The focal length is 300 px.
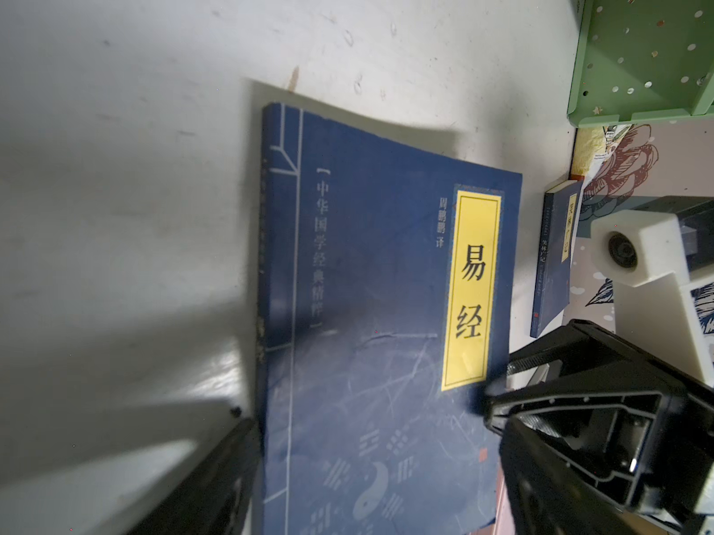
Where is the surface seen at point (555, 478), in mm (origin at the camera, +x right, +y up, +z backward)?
(46, -45, -66)

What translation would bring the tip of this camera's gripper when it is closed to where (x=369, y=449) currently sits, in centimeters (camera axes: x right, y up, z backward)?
(-0.1, -1.8, -2.6)

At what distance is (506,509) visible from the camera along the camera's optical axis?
0.946 ft

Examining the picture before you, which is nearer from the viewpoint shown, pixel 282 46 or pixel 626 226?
pixel 282 46

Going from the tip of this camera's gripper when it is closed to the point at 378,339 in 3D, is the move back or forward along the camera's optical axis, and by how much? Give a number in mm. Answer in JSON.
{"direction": "forward", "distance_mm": 23}

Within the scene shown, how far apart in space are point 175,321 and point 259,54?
0.230 ft

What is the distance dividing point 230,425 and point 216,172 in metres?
0.072

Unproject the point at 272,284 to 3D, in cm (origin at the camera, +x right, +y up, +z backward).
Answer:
(-2.4, -0.4, -9.0)

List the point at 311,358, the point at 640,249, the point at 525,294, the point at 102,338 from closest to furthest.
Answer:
the point at 102,338 < the point at 311,358 < the point at 640,249 < the point at 525,294

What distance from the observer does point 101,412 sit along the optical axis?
74 mm

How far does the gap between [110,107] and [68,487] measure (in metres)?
0.078

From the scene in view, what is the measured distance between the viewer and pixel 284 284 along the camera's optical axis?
0.092 metres

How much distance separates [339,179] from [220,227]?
38mm

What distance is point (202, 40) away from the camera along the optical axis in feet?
0.241

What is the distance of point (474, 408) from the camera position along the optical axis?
0.155 metres

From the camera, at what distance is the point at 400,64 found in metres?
0.124

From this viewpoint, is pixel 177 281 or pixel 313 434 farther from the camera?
pixel 313 434

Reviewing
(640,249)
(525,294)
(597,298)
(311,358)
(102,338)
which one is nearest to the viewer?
(102,338)

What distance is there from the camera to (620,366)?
0.489 feet

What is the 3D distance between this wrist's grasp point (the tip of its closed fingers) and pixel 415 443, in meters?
0.052

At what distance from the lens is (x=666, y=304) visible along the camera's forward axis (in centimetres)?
14.3

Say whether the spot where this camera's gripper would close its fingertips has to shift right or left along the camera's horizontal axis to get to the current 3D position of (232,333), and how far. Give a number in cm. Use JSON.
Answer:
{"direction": "left", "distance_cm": 4.3}

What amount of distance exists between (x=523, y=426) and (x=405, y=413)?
0.055 m

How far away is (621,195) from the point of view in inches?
22.41

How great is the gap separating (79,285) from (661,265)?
0.216 metres

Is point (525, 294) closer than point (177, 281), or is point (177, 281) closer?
point (177, 281)

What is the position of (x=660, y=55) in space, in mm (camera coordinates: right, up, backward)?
(331, 217, -298)
